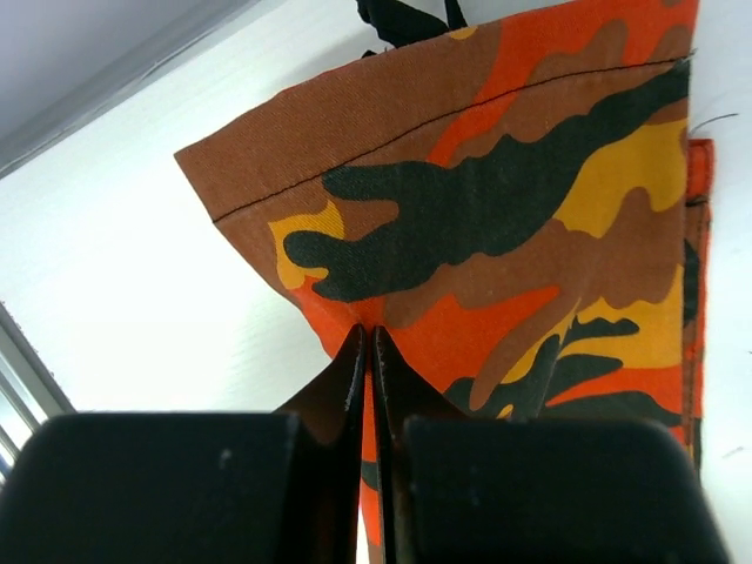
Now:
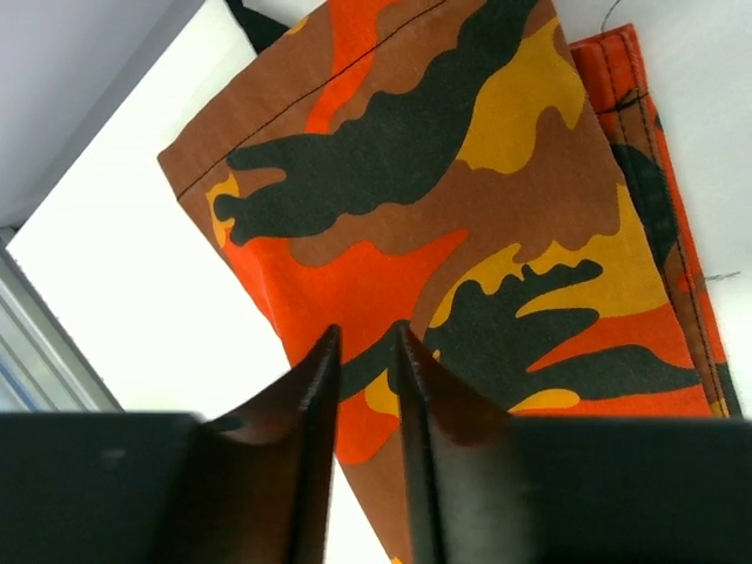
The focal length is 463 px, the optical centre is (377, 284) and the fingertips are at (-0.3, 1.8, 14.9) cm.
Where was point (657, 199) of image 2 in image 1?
[691, 283]
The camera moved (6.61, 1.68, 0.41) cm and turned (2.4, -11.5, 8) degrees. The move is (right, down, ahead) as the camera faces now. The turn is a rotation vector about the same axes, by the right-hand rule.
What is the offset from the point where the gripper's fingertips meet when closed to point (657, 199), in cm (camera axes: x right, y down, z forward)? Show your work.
Same point in image 1: (691, 283)
Lens distortion: small
Corrected for the turn = (691, 283) rotated by (-2.4, 11.5, -8) degrees = (847, 245)
Parallax in x = 847 - 657 = 190 px
Pixels from centre = 847 - 377 = 470 px
Depth = (focal length * move right - pixels from centre * move ahead) / parallax = (463 * 6.61 - 470 * 0.41) / 190 = (3060.43 - 192.7) / 190 = 2867.73 / 190 = 15.1 cm
Right of the camera: about 9.3 cm
Down from the camera: about -2.8 cm
From the fingertips = (right, down, depth) - fingertips = (9.3, -2.8, 15.1) - (-0.3, 1.8, 14.9) = (9.6, -4.6, 0.2) cm
Is that point where the fingertips would close? no
